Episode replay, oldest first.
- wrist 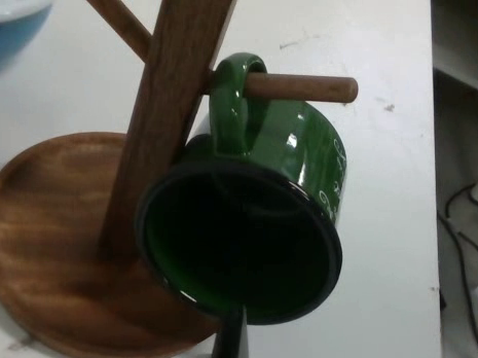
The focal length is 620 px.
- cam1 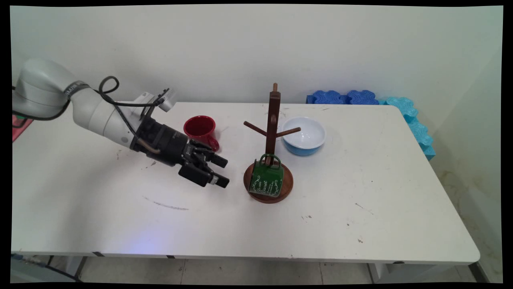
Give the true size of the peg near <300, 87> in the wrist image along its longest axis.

4.5 cm

